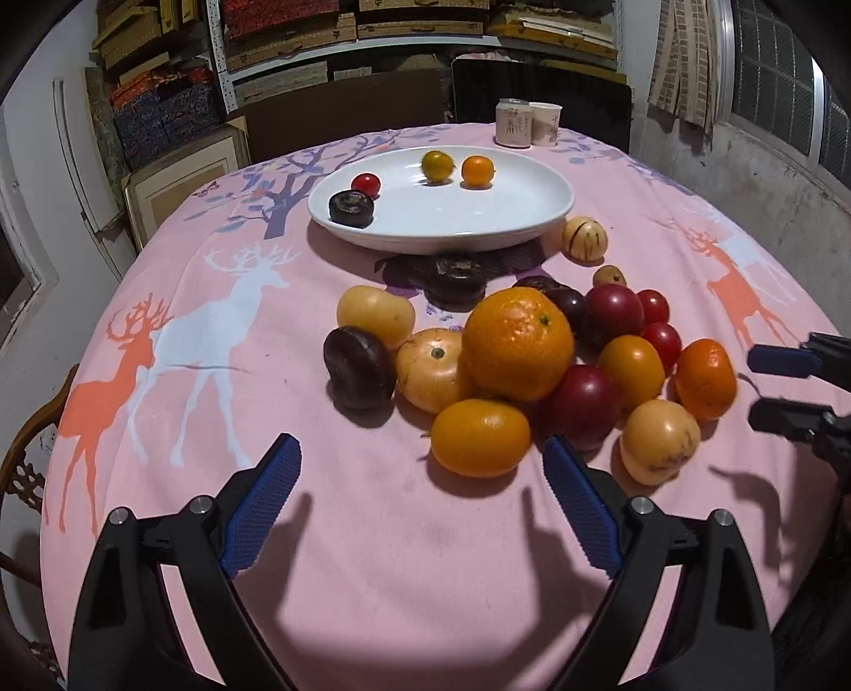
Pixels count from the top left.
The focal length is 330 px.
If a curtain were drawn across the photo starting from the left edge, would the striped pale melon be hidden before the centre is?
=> No
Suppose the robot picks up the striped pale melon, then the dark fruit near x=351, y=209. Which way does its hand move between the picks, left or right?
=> Left
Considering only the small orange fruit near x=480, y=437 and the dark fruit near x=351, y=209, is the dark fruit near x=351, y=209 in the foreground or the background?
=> The background
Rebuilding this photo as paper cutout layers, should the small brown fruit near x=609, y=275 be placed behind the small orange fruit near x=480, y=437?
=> Yes
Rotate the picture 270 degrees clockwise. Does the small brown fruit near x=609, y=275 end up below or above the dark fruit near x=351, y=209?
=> Above
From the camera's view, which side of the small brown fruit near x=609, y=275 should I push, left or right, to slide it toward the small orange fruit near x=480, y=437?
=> Right
